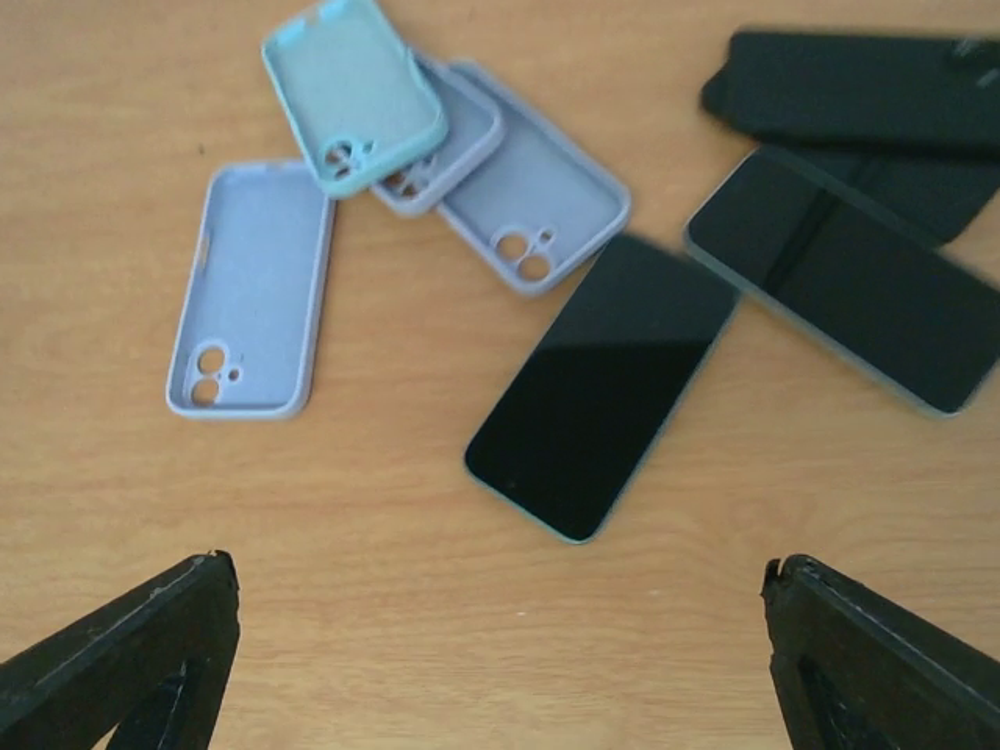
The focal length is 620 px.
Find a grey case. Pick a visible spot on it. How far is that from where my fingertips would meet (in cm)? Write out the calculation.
Where the fingertips would meet: at (499, 588), depth ~ 9.5 cm
Grey case: at (539, 194), depth ~ 32.6 cm
Ahead = object depth - fingertip depth = 32.6 - 9.5 = 23.1 cm
Right of the fingertips ~ 2.3 cm
Down from the fingertips ~ -12.7 cm
Total distance = sqrt(ahead**2 + right**2 + down**2) = sqrt(23.1**2 + 2.3**2 + (-12.7)**2) = 26.5 cm
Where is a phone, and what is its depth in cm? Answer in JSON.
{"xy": [814, 250], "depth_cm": 29.1}
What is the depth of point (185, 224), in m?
0.36
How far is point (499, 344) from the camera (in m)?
0.31
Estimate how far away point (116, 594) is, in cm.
29.5
